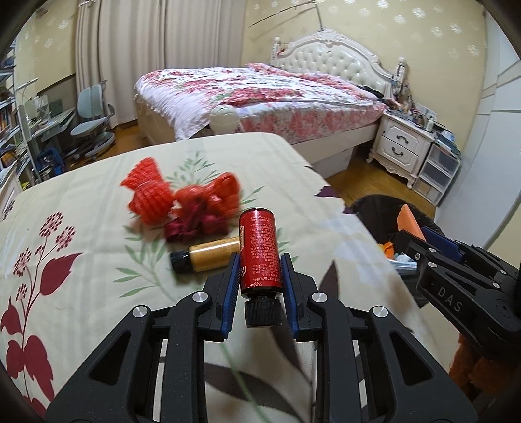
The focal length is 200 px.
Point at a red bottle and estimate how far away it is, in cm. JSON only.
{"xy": [261, 285], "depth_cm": 9.6}
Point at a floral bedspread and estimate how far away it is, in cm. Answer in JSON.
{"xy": [299, 107], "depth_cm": 78.9}
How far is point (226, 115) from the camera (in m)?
0.537
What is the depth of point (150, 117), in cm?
138.2
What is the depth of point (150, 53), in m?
1.704
